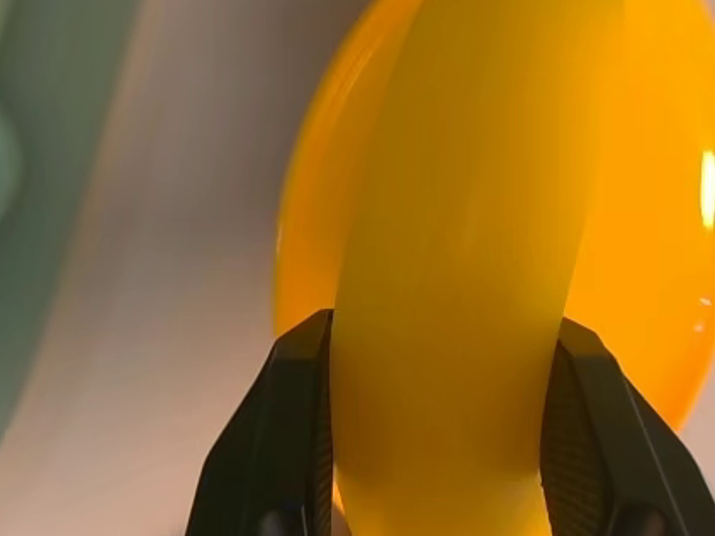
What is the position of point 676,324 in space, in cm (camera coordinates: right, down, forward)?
(11.7, 2.1, 24.1)

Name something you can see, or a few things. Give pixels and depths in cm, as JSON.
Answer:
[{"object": "yellow plate", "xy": [675, 224], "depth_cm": 22.8}]

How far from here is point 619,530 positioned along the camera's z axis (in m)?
0.080

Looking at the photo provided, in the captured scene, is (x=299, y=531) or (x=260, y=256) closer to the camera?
(x=299, y=531)

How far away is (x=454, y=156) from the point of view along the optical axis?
0.303 ft

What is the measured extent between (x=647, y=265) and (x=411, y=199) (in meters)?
0.160

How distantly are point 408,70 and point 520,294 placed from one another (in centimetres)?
3.6

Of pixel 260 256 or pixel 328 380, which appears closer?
pixel 328 380

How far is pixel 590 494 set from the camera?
87 millimetres

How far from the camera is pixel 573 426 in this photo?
9.6 centimetres

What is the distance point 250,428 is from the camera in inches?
3.51

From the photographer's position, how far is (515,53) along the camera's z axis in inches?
3.52

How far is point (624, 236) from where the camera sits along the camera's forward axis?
0.217 meters

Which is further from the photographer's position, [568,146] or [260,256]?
[260,256]

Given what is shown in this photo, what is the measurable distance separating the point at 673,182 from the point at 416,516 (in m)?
0.165

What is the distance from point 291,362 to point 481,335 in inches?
1.15

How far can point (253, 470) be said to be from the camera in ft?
0.269

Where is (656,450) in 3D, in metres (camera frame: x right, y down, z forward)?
(0.039, 0.024, 0.086)
